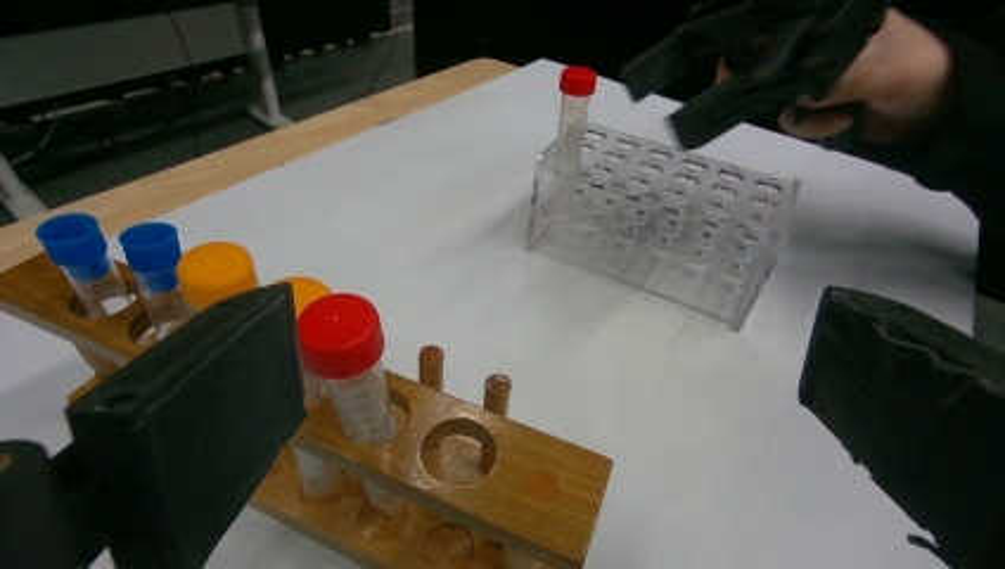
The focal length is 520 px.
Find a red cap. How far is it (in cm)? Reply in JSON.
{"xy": [340, 318], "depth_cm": 13.5}
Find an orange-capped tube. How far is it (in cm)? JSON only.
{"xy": [219, 276], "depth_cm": 15.1}
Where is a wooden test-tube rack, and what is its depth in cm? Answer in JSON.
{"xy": [501, 484], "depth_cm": 15.0}
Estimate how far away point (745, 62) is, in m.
0.305
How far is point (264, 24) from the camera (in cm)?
209.0
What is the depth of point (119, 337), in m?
0.179
